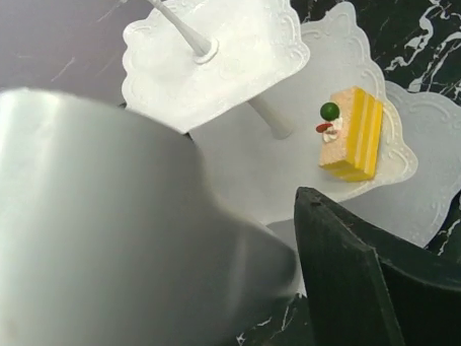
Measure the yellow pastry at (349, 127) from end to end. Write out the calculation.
True size: about 7.1 cm
Edges: (342, 179), (355, 87)
Size in the image = sqrt((355 - 342)^2 + (179 - 87)^2) = 93 px
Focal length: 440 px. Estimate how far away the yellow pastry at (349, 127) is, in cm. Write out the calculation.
Distance = focal length * true size / size in the image = 440 * 7.1 / 93 = 33.6 cm
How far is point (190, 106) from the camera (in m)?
0.302
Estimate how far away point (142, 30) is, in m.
0.378
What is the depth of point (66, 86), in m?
0.745
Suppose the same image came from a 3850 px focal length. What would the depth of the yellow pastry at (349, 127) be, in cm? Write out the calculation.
Distance = focal length * true size / size in the image = 3850 * 7.1 / 93 = 293.9 cm
